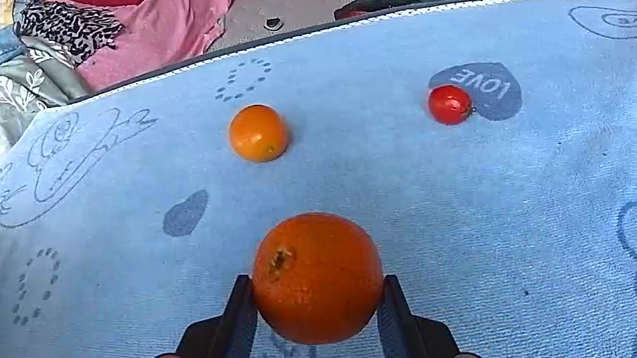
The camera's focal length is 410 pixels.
Question: I need the large orange @ (317, 277) at the red tomato @ (448, 104). Do I move it left or right in the picture?
Answer: right

Question: Which way along the image's horizontal axis does the blue towel @ (553, 216) need to go to meet the large orange @ (317, 277)? Reply with left or right.
Answer: left

Question: Does the large orange @ (317, 277) exceed the width that fits between gripper fingers opened to 0.07 meters?
Answer: Nope.

Question: To be at the large orange @ (317, 277), must the red tomato @ (448, 104) go farther from the camera or closer to it?
Answer: closer

Question: Tell me whether the large orange @ (317, 277) needs to go down or up in the image to reach the red tomato @ (448, 104).
Answer: up

Question: In the image, does the red tomato @ (448, 104) appear up or down from the blue towel @ (553, 216)?
Answer: up

Question: To end up at the large orange @ (317, 277), does the blue towel @ (553, 216) have to move farther from the camera or closer to it?
Answer: closer

